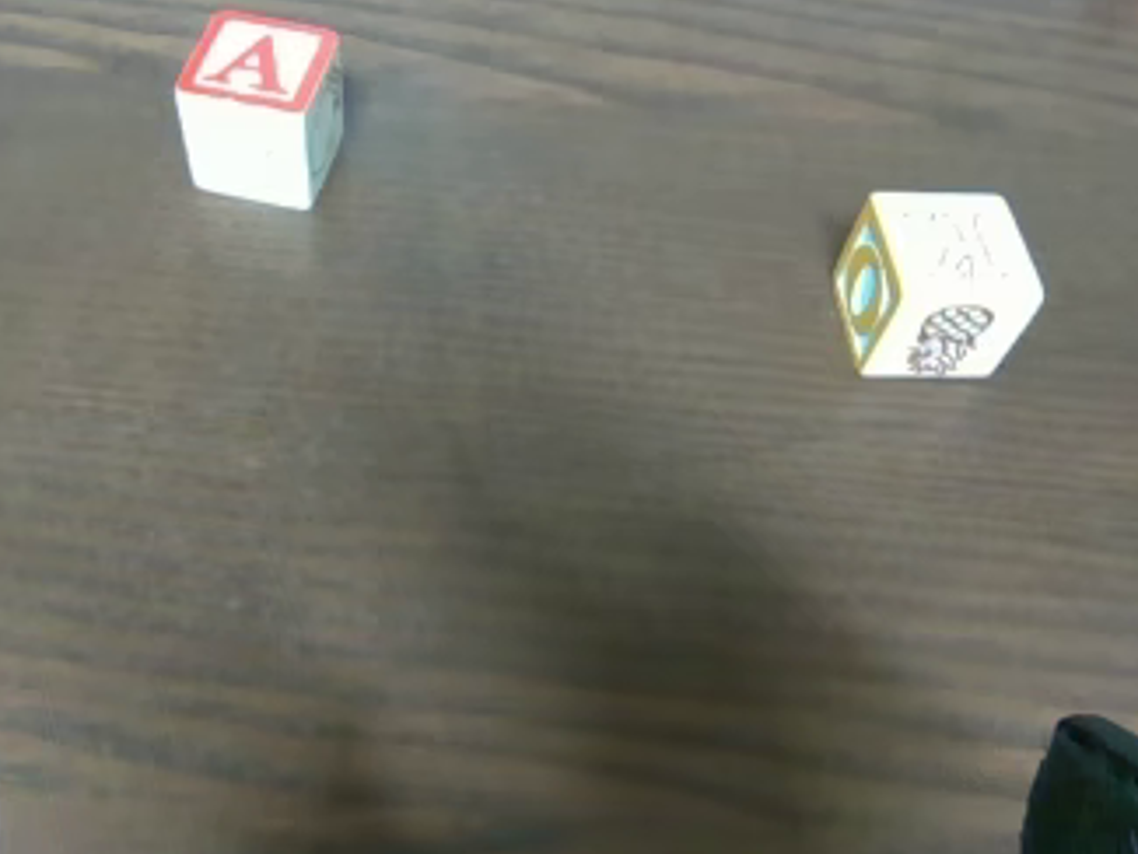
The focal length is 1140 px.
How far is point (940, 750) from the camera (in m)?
0.205
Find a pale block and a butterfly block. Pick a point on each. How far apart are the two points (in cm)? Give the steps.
Pale block: at (260, 82), depth ≈ 25.1 cm
Butterfly block: at (936, 285), depth ≈ 23.0 cm
Offset across the image ≈ 14.9 cm
Depth offset = 25.1 − 23.0 = 2.1 cm
Total distance = √(offset across the image² + depth offset²) = √(14.9² + 2.1²) = 15.0 cm
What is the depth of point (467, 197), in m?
0.277
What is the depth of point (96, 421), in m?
0.234
